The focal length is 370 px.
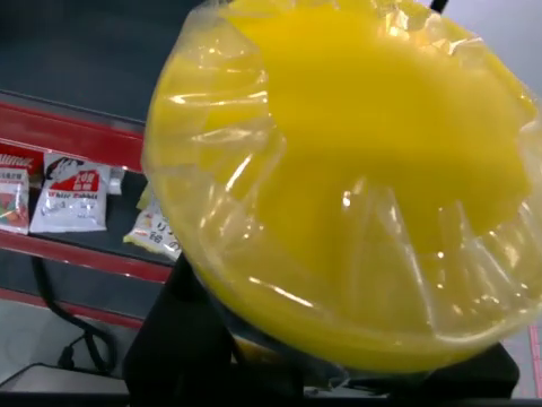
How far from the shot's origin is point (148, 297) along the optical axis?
104.6cm

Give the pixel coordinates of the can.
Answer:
[360, 170]

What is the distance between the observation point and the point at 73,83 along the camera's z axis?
1.084 ft

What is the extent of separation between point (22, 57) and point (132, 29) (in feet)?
0.343

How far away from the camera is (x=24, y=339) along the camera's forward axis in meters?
1.037

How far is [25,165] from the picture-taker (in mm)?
695

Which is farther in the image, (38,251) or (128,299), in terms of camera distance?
(128,299)

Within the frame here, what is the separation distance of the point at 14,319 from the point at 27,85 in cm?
100.0

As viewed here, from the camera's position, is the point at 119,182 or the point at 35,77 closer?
the point at 35,77

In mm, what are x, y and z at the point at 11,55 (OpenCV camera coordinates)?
(-237, -135, 336)

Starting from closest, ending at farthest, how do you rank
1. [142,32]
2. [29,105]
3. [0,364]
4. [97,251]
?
[29,105]
[142,32]
[97,251]
[0,364]

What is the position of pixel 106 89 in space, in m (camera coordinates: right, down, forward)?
(-0.148, -0.102, 0.332)

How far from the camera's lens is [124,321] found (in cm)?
103.6

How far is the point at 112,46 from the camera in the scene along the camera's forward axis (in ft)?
1.179

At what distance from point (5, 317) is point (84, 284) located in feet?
0.827

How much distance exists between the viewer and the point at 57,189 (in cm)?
69.4

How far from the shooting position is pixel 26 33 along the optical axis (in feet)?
1.154

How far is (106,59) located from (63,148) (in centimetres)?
9.4
